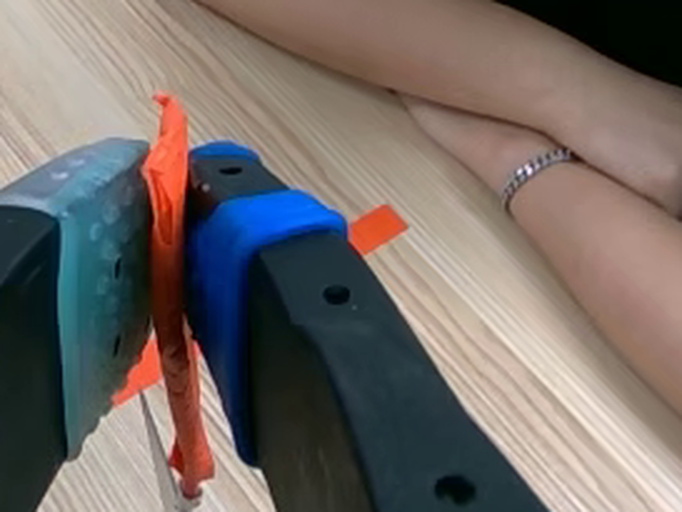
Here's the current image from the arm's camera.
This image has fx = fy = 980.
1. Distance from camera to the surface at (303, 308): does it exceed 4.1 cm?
Yes
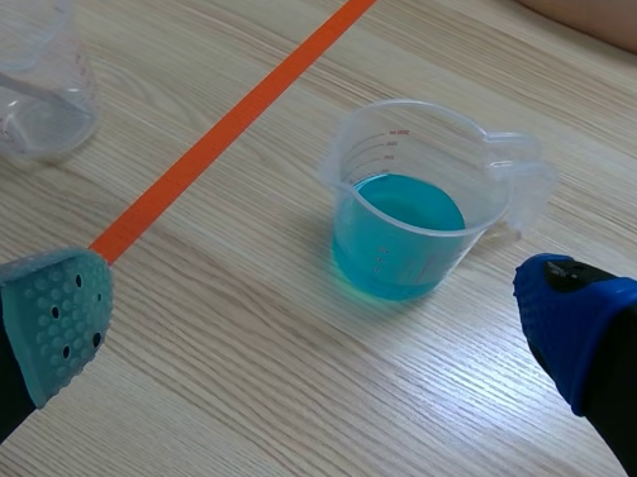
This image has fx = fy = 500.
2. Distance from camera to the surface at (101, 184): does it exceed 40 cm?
No
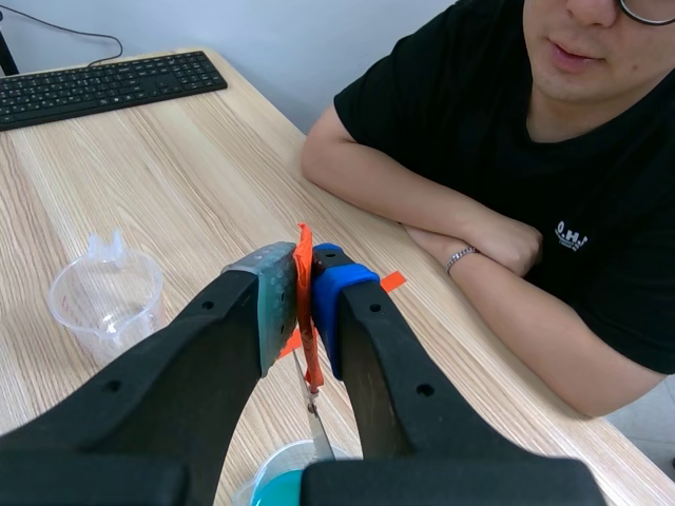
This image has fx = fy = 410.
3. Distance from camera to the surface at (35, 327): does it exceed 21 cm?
Yes
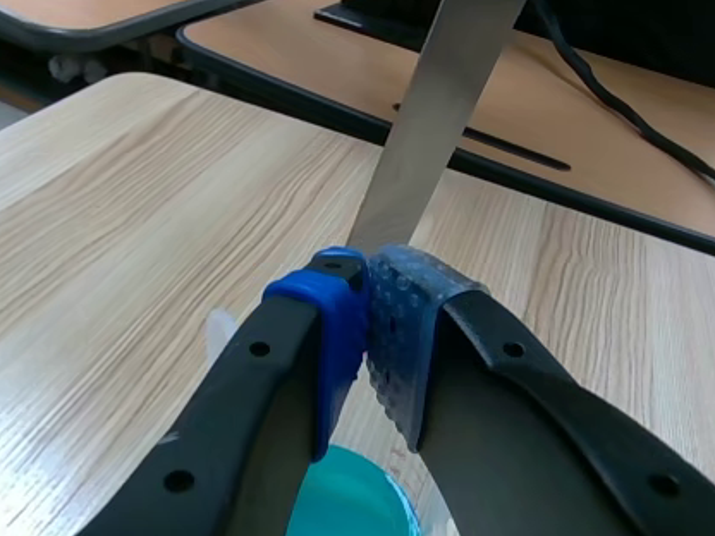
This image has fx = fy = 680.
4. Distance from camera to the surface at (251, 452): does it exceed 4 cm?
Yes
